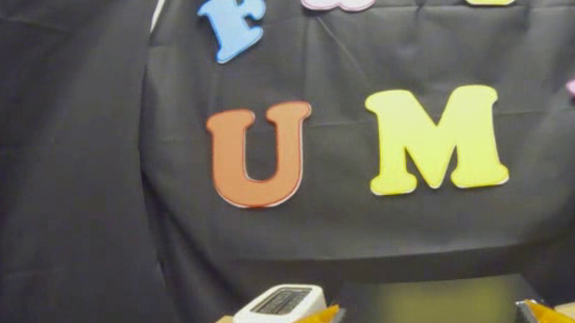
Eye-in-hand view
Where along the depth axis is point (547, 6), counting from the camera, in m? 0.687
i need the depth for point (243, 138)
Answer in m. 0.969
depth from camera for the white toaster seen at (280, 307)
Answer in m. 0.591
